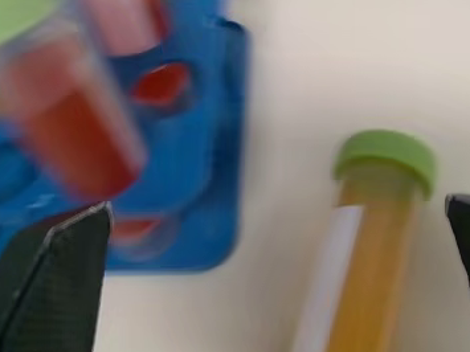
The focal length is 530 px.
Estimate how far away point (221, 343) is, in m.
0.175
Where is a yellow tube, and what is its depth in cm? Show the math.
Pixel: (352, 271)
Edge pixels: (313, 278), (398, 299)
Apparent size = √((398 − 313)² + (299 − 278)²) = 88 px
Real size ≈ 2.5 cm
Distance from the camera = focal length × real size ÷ apparent size = 530 × 2.5 ÷ 88 = 15.1 cm
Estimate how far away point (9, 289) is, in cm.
6.8
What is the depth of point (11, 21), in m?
0.105
